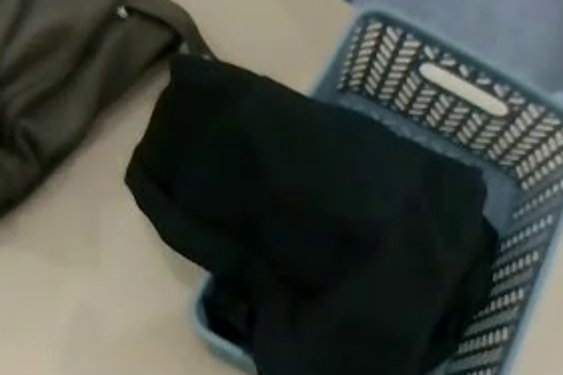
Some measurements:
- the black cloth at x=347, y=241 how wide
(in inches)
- 7 inches
